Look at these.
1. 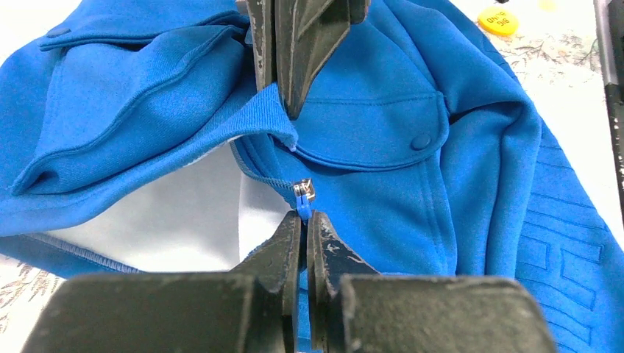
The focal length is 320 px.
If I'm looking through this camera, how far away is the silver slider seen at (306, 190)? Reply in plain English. I'd estimate 13.1 centimeters.
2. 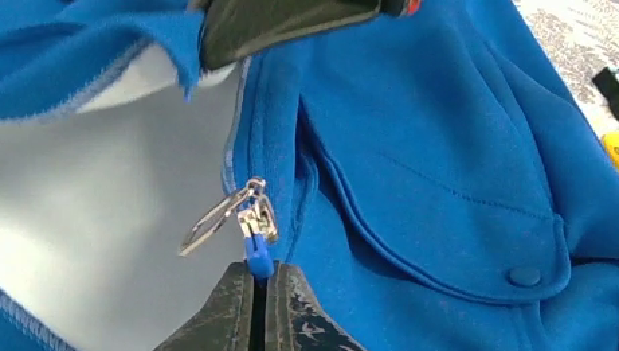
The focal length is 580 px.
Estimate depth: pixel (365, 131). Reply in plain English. About 34.7 centimeters.
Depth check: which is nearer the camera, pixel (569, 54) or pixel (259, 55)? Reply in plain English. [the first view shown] The closer one is pixel (259, 55).
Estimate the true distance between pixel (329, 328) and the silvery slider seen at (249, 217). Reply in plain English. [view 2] Around 4.6 centimeters, point to point.
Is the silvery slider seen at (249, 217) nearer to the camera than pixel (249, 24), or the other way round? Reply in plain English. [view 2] Looks like the silvery slider seen at (249, 217).
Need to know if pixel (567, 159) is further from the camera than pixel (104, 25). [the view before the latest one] yep
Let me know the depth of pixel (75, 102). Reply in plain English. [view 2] Somewhere near 18.6 centimeters.
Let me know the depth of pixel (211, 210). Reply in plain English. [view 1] That's 25.7 centimeters.
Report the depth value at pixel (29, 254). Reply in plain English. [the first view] 23.7 centimeters.
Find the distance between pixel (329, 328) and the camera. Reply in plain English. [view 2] 9.7 centimeters, roughly.
